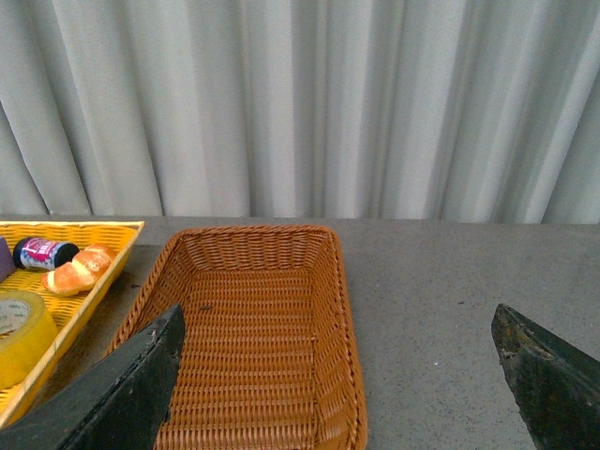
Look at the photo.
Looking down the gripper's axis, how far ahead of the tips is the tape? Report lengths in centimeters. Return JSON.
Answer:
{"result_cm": 20.5}
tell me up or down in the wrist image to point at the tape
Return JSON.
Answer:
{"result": "down"}
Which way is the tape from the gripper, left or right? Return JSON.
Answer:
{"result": "left"}
